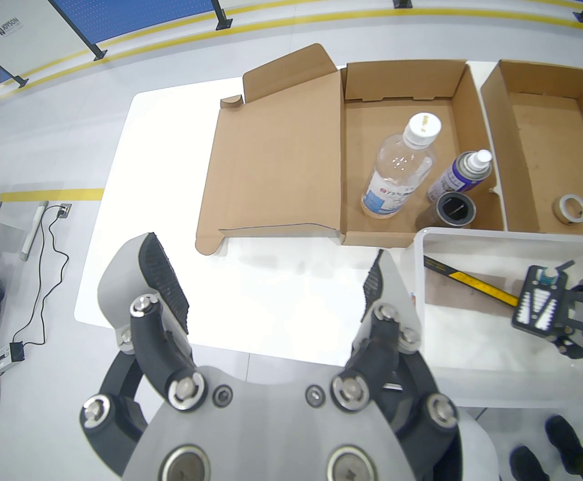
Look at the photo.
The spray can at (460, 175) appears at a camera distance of 27.7 cm.
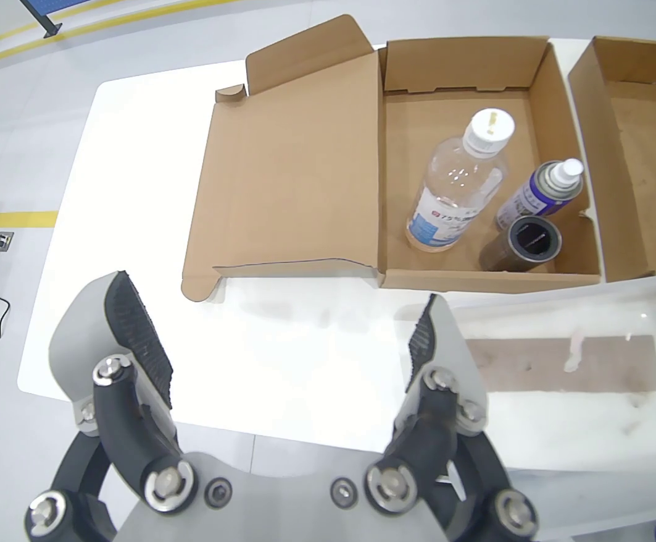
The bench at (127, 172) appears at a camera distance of 47.2 cm.
